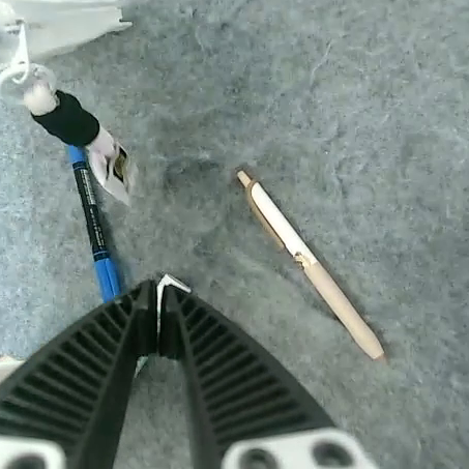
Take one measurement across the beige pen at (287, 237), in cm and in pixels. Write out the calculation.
Physical size ≈ 14.2 cm
Edges: (237, 172), (380, 358)
Size in pixels = √((380 - 237)² + (358 - 172)²) = 235 px
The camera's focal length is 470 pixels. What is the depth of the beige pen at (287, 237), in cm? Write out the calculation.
Distance = focal length × physical size / size in pixels = 470 × 14.2 / 235 = 28.4 cm
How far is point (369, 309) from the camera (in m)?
0.277
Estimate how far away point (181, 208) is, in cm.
31.8
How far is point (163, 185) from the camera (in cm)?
32.5
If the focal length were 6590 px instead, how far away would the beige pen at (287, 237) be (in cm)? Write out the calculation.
Distance = focal length × physical size / size in pixels = 6590 × 14.2 / 235 = 398.2 cm
